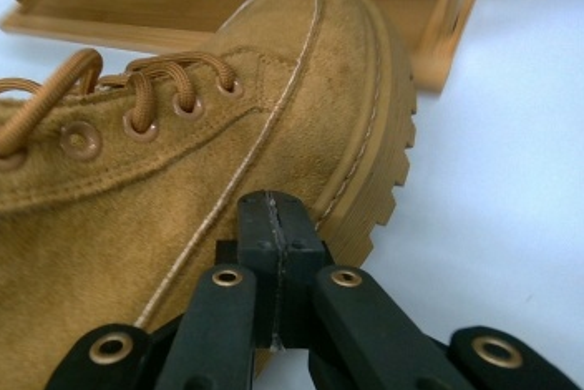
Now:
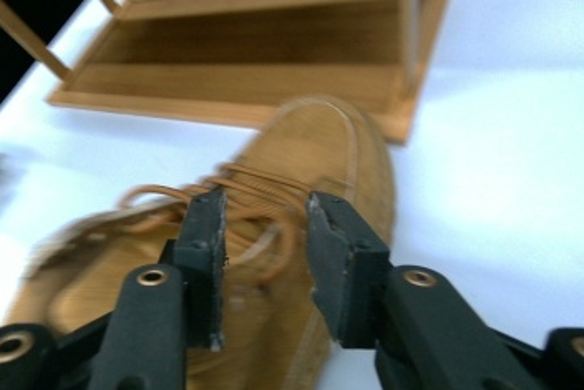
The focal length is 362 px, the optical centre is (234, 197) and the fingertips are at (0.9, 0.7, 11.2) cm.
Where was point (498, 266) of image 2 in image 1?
[562, 258]
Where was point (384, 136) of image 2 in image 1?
[412, 80]
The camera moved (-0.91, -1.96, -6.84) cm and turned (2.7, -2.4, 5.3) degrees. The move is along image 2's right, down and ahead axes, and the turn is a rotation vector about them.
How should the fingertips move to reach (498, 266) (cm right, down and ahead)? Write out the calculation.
Same point in image 1: (562, 258)
Lens distortion: small
Without the rotation = (562, 258) rotated by (-2.7, 2.4, -5.3) degrees = (599, 246)
Shift in x = 599 - 498 = 101 px
Pixels from centre = 599 - 234 = 365 px
Depth = (focal length × move right - pixels from centre × move ahead) / shift = (362 × (-0.91) - 365 × (-6.84)) / 101 = (-329.42 - (-2496.6)) / 101 = 2167.18 / 101 = 21.5 cm
Right of the camera ≈ 15.8 cm
Down from the camera ≈ 4.2 cm
Offset = (right, down, depth) - fingertips = (15.8, 4.2, 21.5) - (0.9, 0.7, 11.2) = (14.9, 3.5, 10.3) cm
Between the fingers? no
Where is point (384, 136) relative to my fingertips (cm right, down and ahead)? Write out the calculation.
Same point in image 1: (412, 80)
Lens distortion: small
Without the rotation = (412, 80) rotated by (-2.7, 2.4, -5.3) degrees = (417, 80)
Shift in y = 80 - 136 = -56 px
Pixels from centre = 80 - 197 = -117 px
Depth = (focal length × move down - pixels from centre × move ahead) / shift = (362 × (-1.96) - (-117) × (-6.84)) / (-56) = (-709.52 - 800.28) / (-56) = -1509.8 / (-56) = 27.0 cm
Right of the camera = (x - centre x) × depth / focal length = (384 - 234) × 27.0 / 362 = 11.2 cm
Down from the camera = (y - centre y) × depth / focal length = (136 - 197) × 27.0 / 362 = -4.5 cm
Offset = (right, down, depth) - fingertips = (11.2, -4.5, 27.0) - (0.9, 0.7, 11.2) = (10.3, -5.2, 15.8) cm
Between the fingers? no
